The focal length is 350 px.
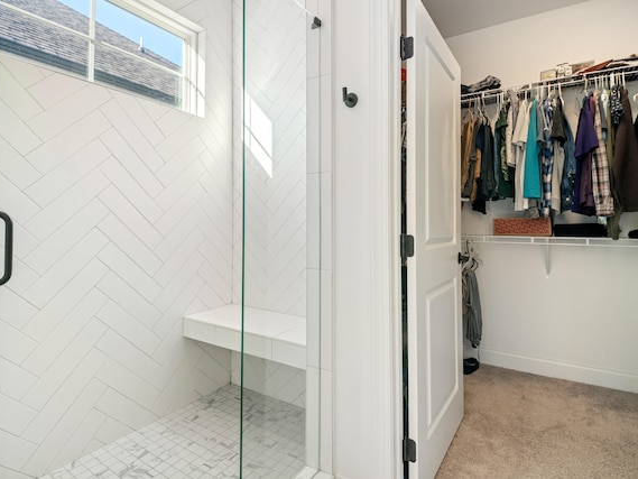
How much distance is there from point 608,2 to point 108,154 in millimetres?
3320

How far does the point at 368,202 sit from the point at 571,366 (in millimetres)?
2275

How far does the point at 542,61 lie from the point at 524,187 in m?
1.04

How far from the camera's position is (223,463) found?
1730 mm

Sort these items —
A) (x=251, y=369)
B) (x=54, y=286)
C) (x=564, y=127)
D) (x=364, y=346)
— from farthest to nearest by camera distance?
1. (x=564, y=127)
2. (x=54, y=286)
3. (x=364, y=346)
4. (x=251, y=369)

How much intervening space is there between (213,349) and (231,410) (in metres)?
0.42

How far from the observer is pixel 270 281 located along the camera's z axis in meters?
1.17

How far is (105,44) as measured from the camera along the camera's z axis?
195 centimetres

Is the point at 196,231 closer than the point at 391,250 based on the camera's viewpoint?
No

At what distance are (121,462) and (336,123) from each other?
1911 millimetres

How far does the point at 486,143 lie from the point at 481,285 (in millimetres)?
1123

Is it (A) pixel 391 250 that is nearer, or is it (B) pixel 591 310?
(A) pixel 391 250

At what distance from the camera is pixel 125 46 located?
2.06 m

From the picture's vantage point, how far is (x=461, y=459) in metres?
1.61

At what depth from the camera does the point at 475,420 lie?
6.41ft

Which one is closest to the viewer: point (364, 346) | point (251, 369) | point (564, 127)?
point (251, 369)

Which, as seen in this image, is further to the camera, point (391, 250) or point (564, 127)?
point (564, 127)

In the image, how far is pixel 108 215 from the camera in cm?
190

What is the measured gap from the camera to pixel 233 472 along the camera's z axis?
1668 mm

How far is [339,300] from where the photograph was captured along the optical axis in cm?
138

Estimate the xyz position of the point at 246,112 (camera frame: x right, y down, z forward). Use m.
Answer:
(-0.23, -0.41, 1.12)

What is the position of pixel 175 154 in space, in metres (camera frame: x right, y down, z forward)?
(-0.91, -0.54, 2.22)

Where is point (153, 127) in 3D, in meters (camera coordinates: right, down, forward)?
(-1.00, -0.67, 2.10)
